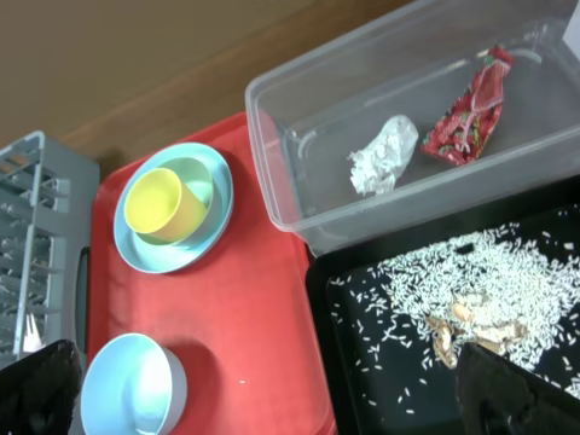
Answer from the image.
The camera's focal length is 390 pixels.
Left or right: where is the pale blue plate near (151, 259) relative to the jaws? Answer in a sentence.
The lateral correction needed for the pale blue plate near (151, 259) is to the left.
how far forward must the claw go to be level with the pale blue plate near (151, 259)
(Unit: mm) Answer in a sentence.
In the gripper's forward direction, the gap from the tips to the pale blue plate near (151, 259) measures 364 millimetres.
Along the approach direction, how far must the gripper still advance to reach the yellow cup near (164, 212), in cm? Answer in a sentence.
The axial distance from the jaws to the yellow cup near (164, 212) is 30.6 centimetres.
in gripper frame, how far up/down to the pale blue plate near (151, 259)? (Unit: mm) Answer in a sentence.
The gripper's vertical error to the pale blue plate near (151, 259), expressed in its own frame, is 189 millimetres down.
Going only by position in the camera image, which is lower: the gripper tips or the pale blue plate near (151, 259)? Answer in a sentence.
In the camera image, the gripper tips appear lower than the pale blue plate near (151, 259).
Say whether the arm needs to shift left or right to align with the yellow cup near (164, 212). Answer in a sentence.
With the gripper as reference, the yellow cup near (164, 212) sits to the left.
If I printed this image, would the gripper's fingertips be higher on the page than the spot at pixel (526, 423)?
Yes.
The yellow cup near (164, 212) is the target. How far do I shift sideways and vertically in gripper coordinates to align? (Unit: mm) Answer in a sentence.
The sideways and vertical offset from the gripper's axis to the yellow cup near (164, 212) is 110 millimetres left and 97 millimetres down.
